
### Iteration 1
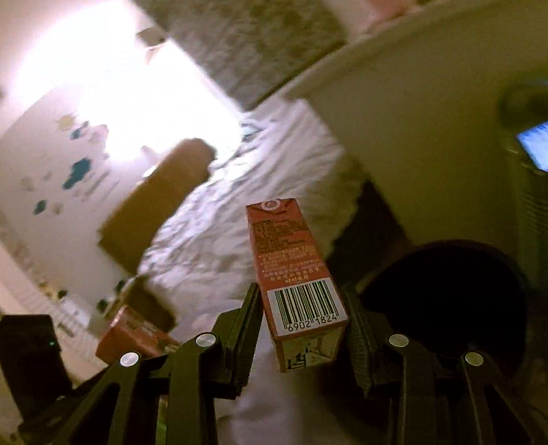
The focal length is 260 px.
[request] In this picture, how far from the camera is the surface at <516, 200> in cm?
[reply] 23.5 cm

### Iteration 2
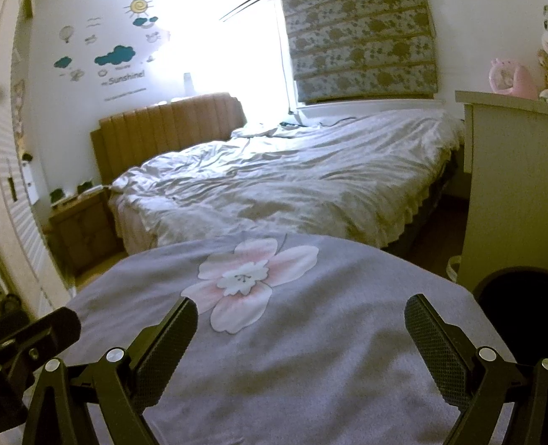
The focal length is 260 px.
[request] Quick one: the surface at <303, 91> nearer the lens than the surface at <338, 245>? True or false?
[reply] false
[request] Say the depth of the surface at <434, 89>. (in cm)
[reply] 124.9 cm
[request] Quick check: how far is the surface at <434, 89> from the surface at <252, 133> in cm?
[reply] 162.2 cm
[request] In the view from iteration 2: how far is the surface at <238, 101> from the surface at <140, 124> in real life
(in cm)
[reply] 109.5 cm
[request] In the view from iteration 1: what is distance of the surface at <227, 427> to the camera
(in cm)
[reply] 24.7 cm
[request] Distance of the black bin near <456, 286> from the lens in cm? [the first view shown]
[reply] 32.1 cm
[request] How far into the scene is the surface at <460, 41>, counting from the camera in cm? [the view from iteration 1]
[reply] 22.0 cm
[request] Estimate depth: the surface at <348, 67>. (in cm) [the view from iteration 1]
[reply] 34.8 cm
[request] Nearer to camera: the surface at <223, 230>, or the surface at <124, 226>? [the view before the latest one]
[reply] the surface at <223, 230>
